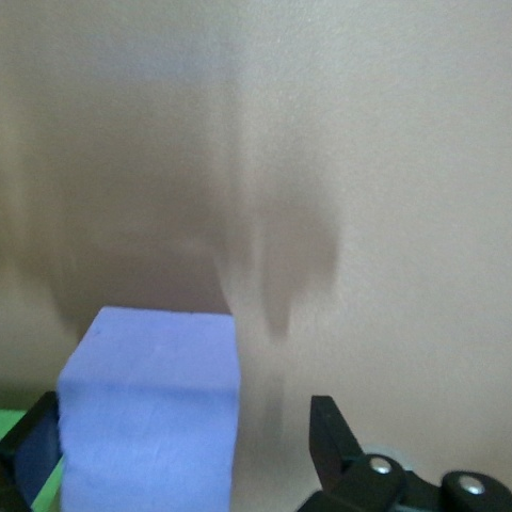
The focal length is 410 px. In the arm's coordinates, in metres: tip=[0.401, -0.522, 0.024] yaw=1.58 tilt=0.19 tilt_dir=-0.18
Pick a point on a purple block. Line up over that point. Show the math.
Purple block: pixel (150, 410)
Where the gripper would land: (189, 416)
Gap right in the picture ≈ -0.008 m
Gap up in the picture ≈ 0.025 m
Picture right, in the arm's axes = (cos(yaw), sin(yaw)) = (cos(1.58), sin(1.58)) = (-0.009, 1.000)
Picture up, in the arm's axes = (-sin(yaw), cos(yaw)) = (-1.000, -0.009)
Move = gap right × picture right + gap up × picture up = -0.008 × (-0.009, 1.000) + 0.025 × (-1.000, -0.009) = (-0.025, -0.008) m
Goal = tip + move = (0.401, -0.522) + (-0.025, -0.008) = (0.376, -0.530) m
Distance to move = √((-0.025)² + (-0.008)²) = 0.026 m
Lined up to begin with (within 0.02 m)? 0.026 ≥ 0.02, so no
